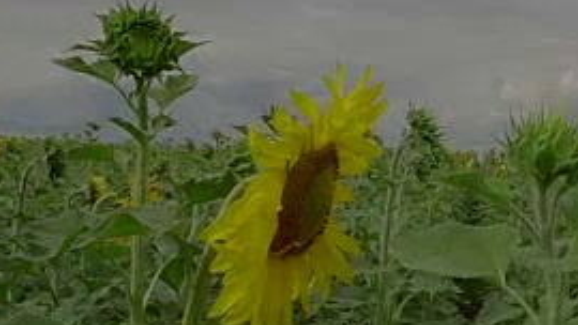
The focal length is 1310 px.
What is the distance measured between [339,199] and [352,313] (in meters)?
1.06

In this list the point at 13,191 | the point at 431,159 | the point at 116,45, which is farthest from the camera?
the point at 13,191

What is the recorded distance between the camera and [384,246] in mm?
2316

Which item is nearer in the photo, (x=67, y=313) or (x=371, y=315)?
(x=67, y=313)

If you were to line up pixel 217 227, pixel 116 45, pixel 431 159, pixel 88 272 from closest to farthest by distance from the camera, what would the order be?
pixel 217 227 → pixel 116 45 → pixel 88 272 → pixel 431 159

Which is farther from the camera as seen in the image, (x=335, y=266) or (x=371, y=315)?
(x=371, y=315)

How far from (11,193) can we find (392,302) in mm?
1759

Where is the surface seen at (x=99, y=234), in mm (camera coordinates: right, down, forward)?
(-205, 78, 1454)

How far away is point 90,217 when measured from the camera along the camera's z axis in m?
1.61

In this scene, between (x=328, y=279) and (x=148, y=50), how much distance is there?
0.45 meters

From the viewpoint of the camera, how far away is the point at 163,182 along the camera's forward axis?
3.48 metres

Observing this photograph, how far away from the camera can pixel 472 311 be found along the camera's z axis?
3.64m

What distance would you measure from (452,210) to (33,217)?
1.37m

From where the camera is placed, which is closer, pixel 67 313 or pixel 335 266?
pixel 335 266

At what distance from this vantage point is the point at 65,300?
8.03 feet

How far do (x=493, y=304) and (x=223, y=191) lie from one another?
1.05 meters

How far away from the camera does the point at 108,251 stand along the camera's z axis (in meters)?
1.66

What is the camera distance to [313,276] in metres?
1.74

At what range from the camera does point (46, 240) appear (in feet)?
5.12

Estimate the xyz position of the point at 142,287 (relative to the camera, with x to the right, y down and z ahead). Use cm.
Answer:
(-19, 16, 172)

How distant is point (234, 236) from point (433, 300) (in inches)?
57.2

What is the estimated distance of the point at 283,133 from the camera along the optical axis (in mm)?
1620

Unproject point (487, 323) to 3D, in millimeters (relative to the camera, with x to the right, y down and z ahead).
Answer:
(328, 268, 2148)
